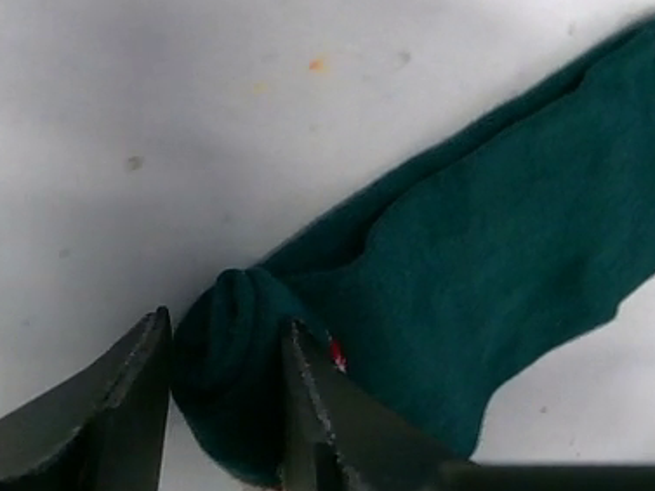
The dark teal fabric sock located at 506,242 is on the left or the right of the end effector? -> Horizontally, the dark teal fabric sock located at 506,242 is offset from the gripper to the right.
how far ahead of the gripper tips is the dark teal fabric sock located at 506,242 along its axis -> The axial distance from the jaws to the dark teal fabric sock located at 506,242 is 0.035 m.
